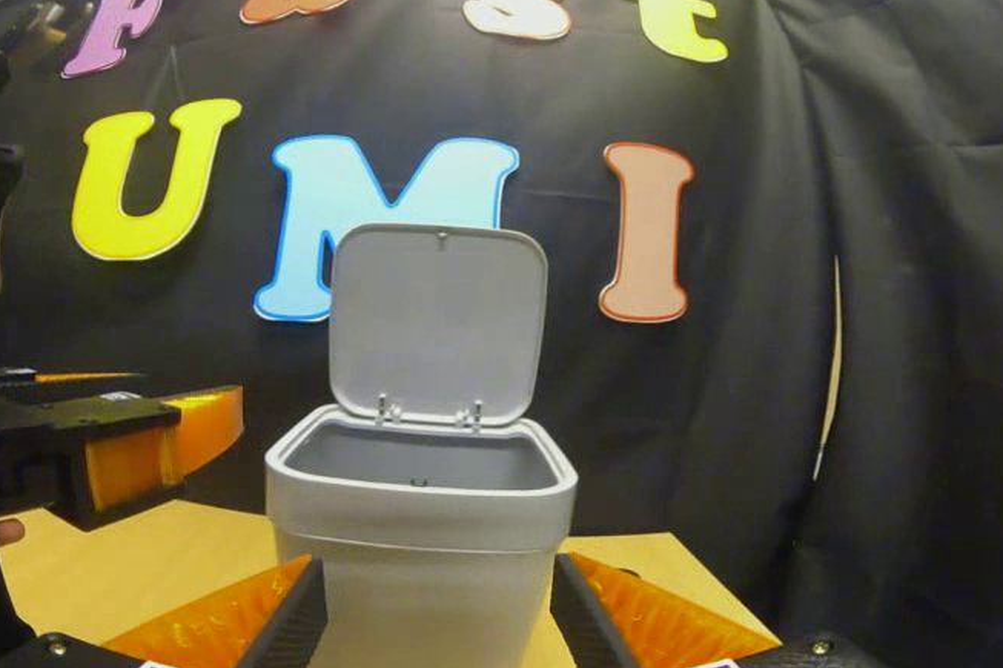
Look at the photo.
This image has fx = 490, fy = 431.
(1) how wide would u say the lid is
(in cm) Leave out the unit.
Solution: 19.4
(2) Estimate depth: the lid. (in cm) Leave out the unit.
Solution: 42.9
